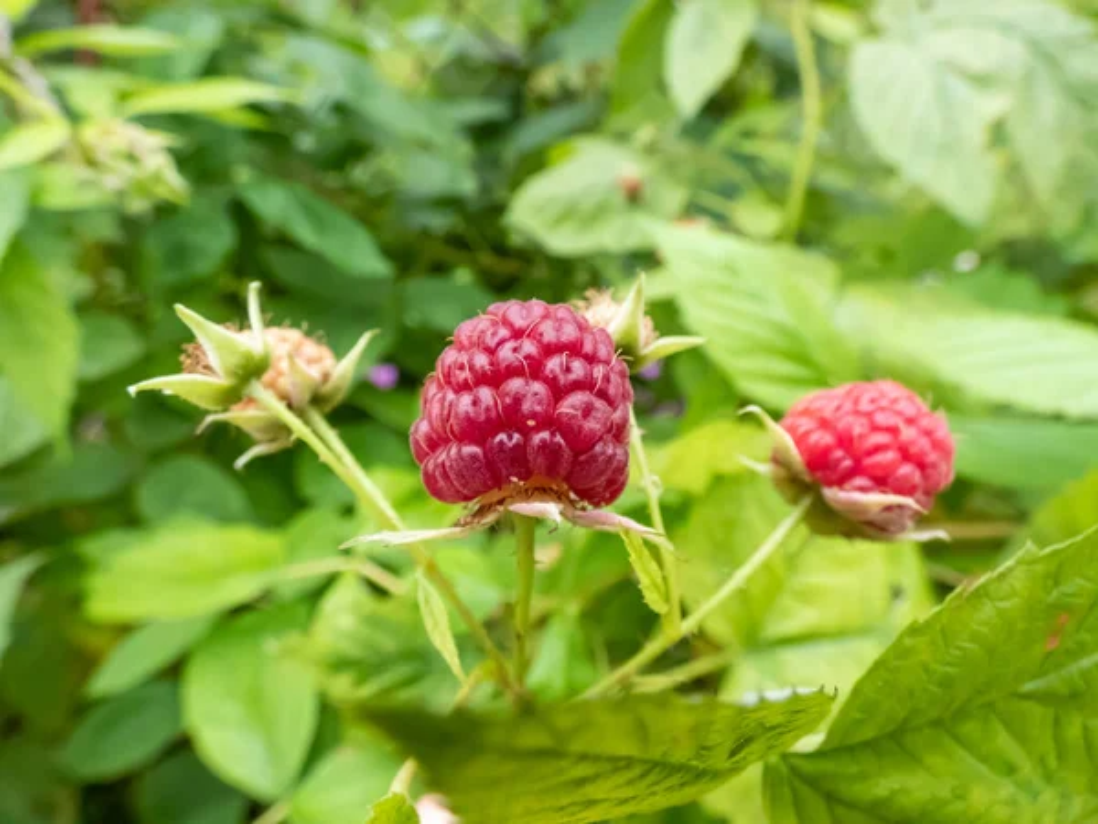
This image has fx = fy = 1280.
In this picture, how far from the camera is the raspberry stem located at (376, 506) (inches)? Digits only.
4.4
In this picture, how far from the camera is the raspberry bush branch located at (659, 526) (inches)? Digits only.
4.4
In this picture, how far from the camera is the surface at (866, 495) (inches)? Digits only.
4.5
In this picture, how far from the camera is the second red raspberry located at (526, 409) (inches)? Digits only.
3.9
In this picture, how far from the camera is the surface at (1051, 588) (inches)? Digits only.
3.9
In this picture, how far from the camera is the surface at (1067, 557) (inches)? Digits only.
3.9
